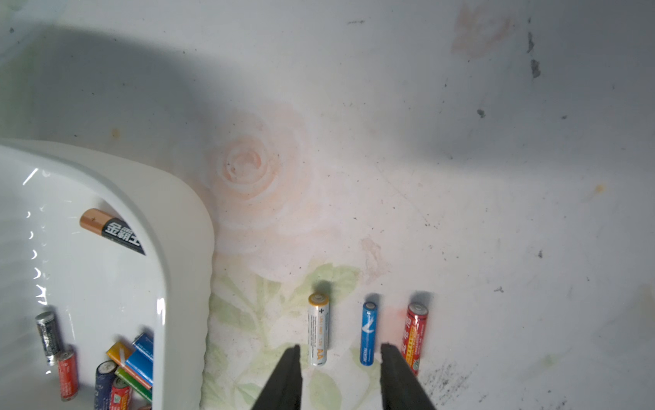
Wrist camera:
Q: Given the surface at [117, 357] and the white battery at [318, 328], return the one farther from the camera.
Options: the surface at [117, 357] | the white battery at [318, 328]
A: the surface at [117, 357]
